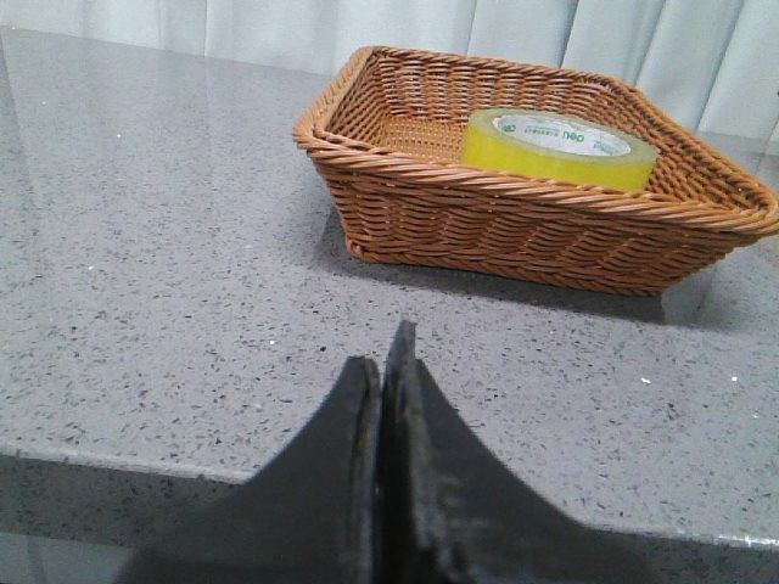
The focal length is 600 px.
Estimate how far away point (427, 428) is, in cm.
8.1
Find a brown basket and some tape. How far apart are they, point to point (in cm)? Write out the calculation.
Brown basket: at (380, 134), depth ≈ 48.7 cm
Tape: at (566, 157), depth ≈ 31.4 cm
Difference in the image plane ≈ 11.2 cm
Depth difference = 48.7 − 31.4 = 17.3 cm
Distance = √(difference in the image plane² + depth difference²) = √(11.2² + 17.3²) = 20.6 cm
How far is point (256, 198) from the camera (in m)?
0.376
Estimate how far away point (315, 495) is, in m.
0.064
